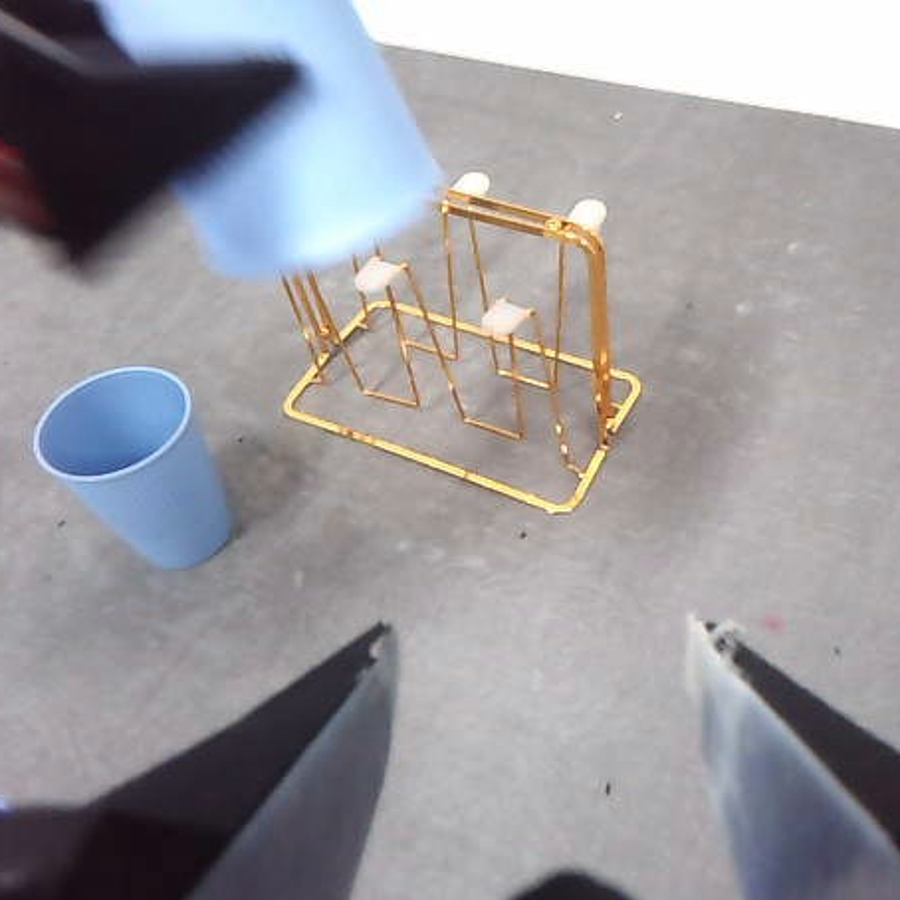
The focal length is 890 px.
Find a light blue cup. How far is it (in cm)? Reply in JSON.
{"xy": [121, 441], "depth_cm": 53.4}
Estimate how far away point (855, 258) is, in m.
0.690
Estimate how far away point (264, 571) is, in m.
0.545
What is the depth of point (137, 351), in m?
0.669
